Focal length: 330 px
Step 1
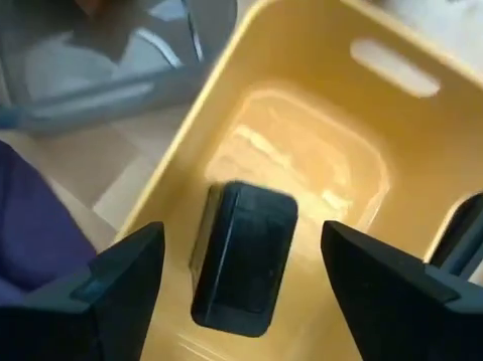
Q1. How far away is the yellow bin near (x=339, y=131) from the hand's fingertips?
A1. Distance is 13.9 cm.

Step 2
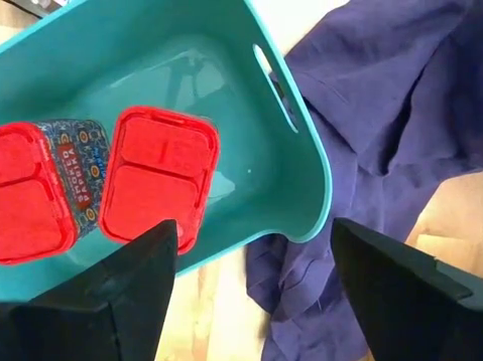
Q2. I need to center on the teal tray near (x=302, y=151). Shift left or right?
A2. Should be right.

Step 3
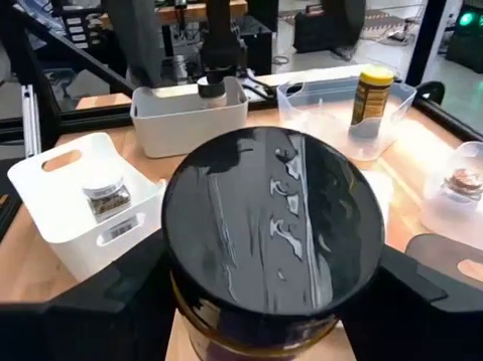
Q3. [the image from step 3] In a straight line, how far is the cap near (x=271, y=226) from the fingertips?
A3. Estimated at 4.7 cm.

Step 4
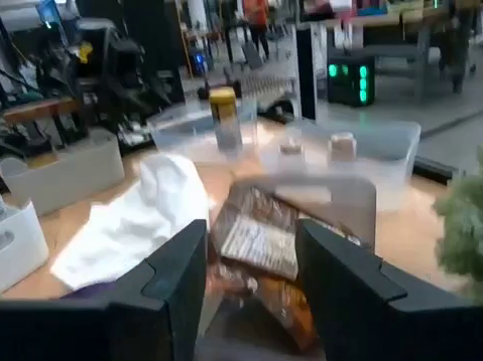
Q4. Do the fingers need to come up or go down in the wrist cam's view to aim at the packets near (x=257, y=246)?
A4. Head down to aim at the packets near (x=257, y=246).

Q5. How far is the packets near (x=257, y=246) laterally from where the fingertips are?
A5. 2.1 cm to the right, roughly.

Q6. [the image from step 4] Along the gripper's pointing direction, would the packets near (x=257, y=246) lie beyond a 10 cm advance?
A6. Yes

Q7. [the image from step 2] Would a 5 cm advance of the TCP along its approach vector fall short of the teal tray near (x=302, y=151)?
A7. Yes

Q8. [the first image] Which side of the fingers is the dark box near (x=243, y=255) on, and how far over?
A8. 0.1 cm to the left to line up with the dark box near (x=243, y=255).

